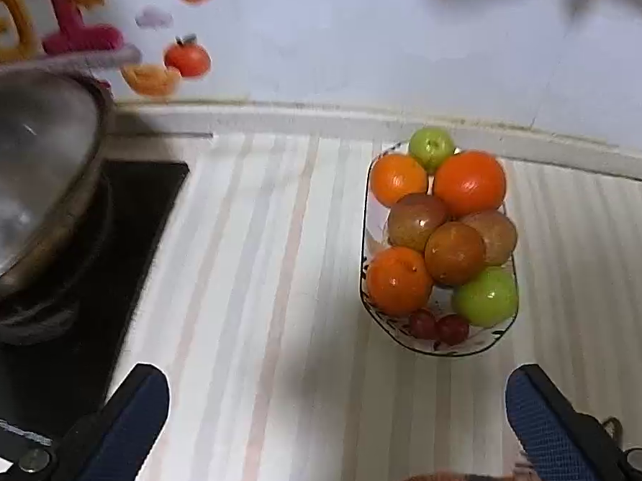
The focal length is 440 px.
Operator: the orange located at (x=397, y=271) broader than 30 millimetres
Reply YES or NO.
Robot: YES
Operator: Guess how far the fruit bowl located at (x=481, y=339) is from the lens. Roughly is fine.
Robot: about 38 centimetres
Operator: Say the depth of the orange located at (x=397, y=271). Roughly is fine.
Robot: about 38 centimetres
